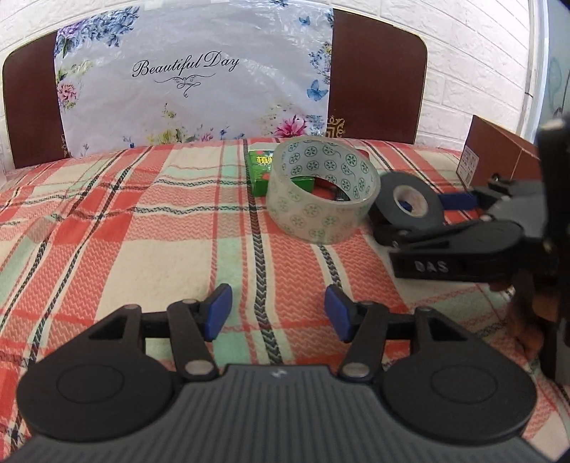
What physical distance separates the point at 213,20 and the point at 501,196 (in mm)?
419

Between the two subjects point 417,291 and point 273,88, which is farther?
point 273,88

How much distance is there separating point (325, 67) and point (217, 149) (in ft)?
0.730

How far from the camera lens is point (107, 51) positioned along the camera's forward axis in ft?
0.914

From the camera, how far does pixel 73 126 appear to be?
33.0 cm

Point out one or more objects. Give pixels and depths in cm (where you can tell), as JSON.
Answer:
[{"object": "clear roll", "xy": [322, 193]}, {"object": "green box", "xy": [262, 170]}, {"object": "black roll", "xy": [410, 206], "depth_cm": 21.6}]

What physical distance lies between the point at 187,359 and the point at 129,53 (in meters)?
0.431

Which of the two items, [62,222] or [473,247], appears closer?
[473,247]

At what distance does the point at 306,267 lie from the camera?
0.580ft

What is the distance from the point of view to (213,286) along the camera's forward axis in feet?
0.515

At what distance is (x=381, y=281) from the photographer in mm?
169

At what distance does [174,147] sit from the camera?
0.350 m

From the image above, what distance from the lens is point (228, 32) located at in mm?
313

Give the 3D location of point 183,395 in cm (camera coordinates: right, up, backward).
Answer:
(-2.2, -3.9, -5.1)

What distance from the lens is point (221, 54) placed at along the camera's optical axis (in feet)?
1.086

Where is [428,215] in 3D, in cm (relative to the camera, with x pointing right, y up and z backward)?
(12.9, 1.2, -20.0)

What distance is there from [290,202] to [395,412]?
0.155m
